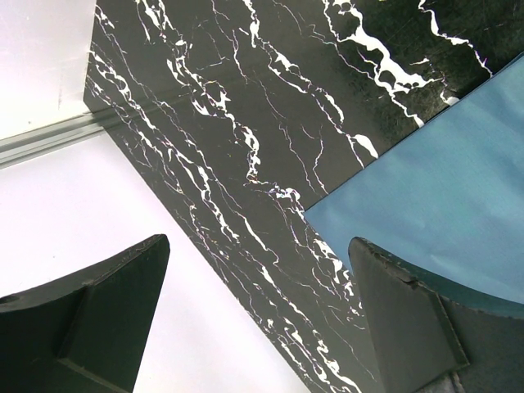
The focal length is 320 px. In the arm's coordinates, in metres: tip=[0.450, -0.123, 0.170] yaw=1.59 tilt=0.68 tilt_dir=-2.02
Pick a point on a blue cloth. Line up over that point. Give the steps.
Blue cloth: at (439, 201)
Where the gripper would land: (376, 138)
Offset right in the picture ≈ 0.058 m
Offset up in the picture ≈ -0.036 m
Picture right, in the arm's axes = (cos(yaw), sin(yaw)) = (cos(1.59), sin(1.59)) = (-0.019, 1.000)
Picture up, in the arm's axes = (-sin(yaw), cos(yaw)) = (-1.000, -0.019)
Move = offset right × picture right + offset up × picture up = 0.058 × (-0.019, 1.000) + (-0.036) × (-1.000, -0.019) = (0.035, 0.059) m
New position = tip + move = (0.450, -0.123) + (0.035, 0.059) = (0.485, -0.064) m
Distance to move = √(0.035² + 0.059²) = 0.069 m
Lined up already (within 0.02 m)? 0.069 ≥ 0.02, so no
